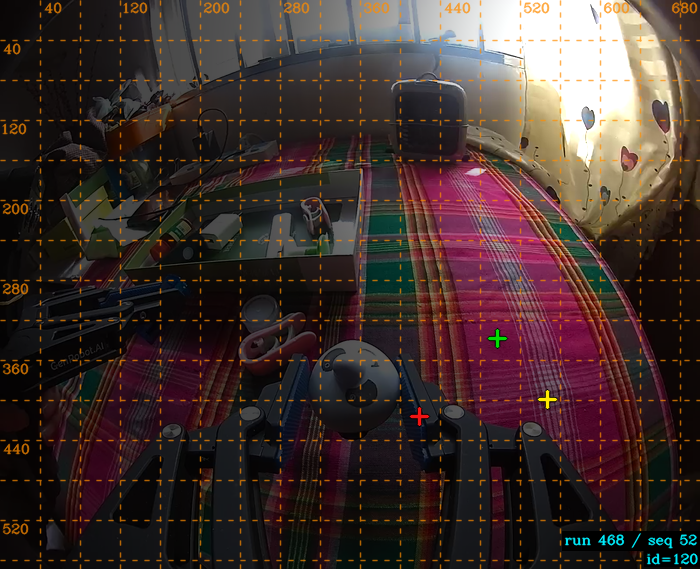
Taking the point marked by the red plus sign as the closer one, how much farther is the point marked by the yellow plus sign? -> 4.4 centimetres
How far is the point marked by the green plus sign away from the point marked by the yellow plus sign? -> 5.4 centimetres
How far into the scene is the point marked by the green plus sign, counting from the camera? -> 15.5 centimetres
